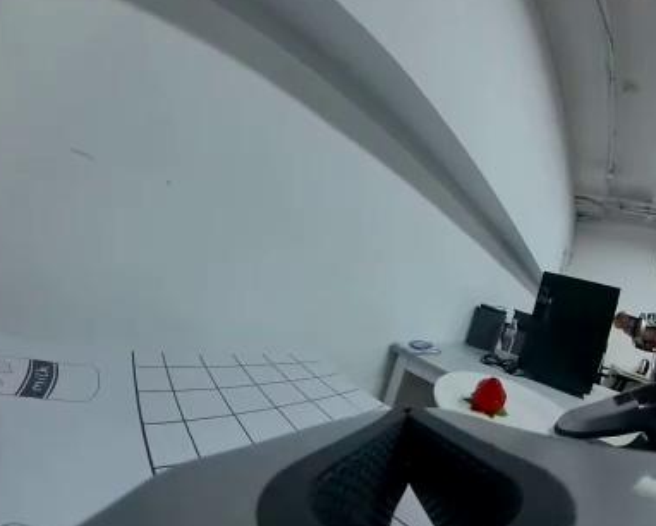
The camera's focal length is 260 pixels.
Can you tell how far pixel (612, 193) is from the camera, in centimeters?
226.1 centimeters from the camera.
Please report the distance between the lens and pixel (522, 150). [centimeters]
104.3 centimeters, roughly.
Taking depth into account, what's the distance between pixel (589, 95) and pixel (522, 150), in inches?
My estimate is 64.3 inches.
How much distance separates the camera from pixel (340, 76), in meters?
0.617 meters or so.
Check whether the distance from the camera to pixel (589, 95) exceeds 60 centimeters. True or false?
True
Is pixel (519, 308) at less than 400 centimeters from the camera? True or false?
True
